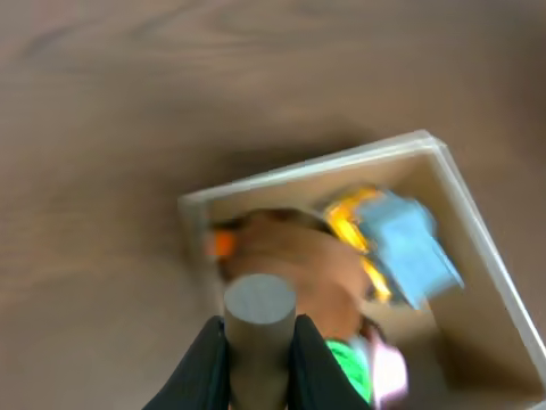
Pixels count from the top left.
[request] Please tell me whether the grey cylinder at (258, 310) or the blue-grey toy at (407, 246) is farther from the camera. Use a full sentence.
[reply] From the camera's viewpoint, the farther of the grey cylinder at (258, 310) and the blue-grey toy at (407, 246) is the blue-grey toy.
[request] Distance of the brown toy at (299, 261) from camera < 20 centimeters?
[reply] Nope
[request] How much distance lies between the brown toy at (299, 261) and the grey cylinder at (258, 310), point to point? Use a full sentence.
[reply] Between the brown toy at (299, 261) and the grey cylinder at (258, 310), the distance is 17.0 centimeters.
[request] Is the spot at (362, 283) farther from the camera than the spot at (195, 272)?
[reply] Nope
[request] does the spot at (2, 139) exceed 80 centimeters in distance from the camera
[reply] Nope
